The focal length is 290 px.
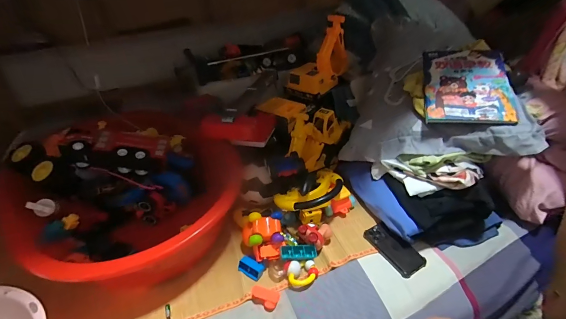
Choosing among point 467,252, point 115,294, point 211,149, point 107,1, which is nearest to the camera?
point 115,294

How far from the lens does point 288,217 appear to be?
81.8 centimetres

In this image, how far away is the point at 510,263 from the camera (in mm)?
711

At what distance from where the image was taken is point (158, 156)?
84.3cm

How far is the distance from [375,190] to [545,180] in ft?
1.248

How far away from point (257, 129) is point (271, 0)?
0.965 m

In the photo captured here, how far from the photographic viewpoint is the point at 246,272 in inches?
27.60

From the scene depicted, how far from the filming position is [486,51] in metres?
0.802

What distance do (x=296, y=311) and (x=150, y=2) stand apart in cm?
146.1

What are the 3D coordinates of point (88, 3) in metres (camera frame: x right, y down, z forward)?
(-0.813, -0.649, 1.215)

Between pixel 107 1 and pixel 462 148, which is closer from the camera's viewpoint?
pixel 462 148

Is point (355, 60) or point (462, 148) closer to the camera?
point (462, 148)

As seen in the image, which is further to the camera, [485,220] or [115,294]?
[485,220]

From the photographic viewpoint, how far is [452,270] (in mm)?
660

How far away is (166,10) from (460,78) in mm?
1328

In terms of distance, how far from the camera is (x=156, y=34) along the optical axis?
143.4 cm

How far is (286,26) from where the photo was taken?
158.4 centimetres

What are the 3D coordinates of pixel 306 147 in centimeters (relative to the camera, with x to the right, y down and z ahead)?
(7.9, -4.1, 96.4)

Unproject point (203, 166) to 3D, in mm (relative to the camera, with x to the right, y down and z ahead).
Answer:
(-239, 22, 871)

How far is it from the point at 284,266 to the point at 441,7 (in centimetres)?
141.1

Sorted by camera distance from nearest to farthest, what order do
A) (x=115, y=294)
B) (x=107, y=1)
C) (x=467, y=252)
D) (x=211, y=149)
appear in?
(x=115, y=294) → (x=467, y=252) → (x=211, y=149) → (x=107, y=1)

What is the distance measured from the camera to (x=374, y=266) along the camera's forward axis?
0.684 metres

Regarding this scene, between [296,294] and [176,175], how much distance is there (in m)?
0.477
